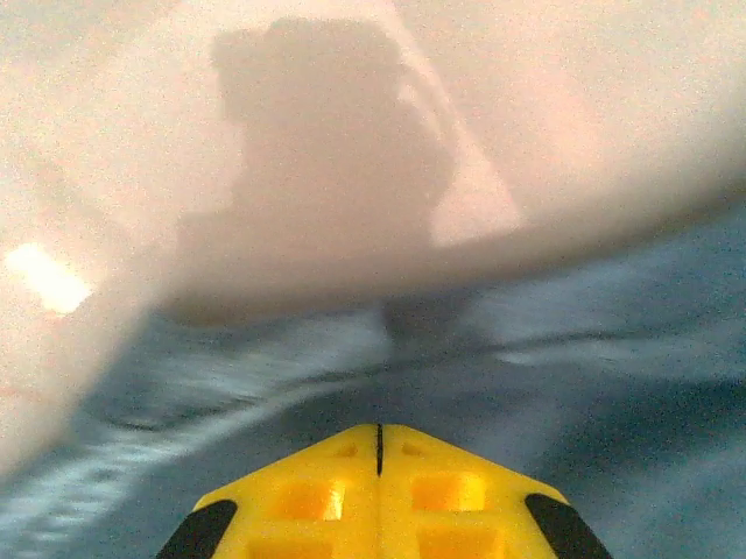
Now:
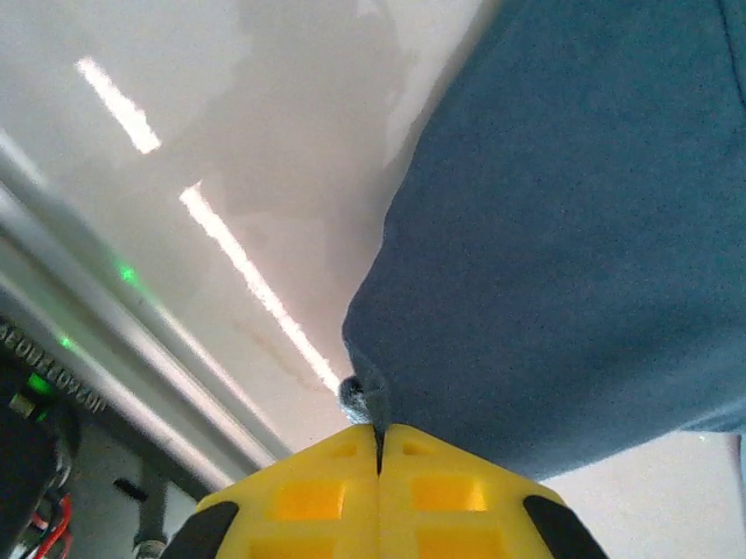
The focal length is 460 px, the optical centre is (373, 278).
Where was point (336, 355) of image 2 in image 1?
out of view
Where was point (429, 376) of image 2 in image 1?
out of view
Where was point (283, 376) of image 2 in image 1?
out of view
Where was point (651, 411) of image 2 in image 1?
out of view
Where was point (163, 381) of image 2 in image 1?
out of view
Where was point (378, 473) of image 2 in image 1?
on the gripper
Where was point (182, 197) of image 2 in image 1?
out of view
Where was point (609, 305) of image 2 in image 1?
out of view
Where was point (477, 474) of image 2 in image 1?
on the gripper
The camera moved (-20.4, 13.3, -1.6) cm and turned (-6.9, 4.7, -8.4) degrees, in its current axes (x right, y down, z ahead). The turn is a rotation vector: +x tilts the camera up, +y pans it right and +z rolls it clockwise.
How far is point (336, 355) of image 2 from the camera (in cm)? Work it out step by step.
Match in image 1: out of view, so can't triangulate
Depth ~ 17.1 cm
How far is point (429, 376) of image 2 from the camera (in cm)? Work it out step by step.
Match in image 1: out of view, so can't triangulate
Depth ~ 16.7 cm
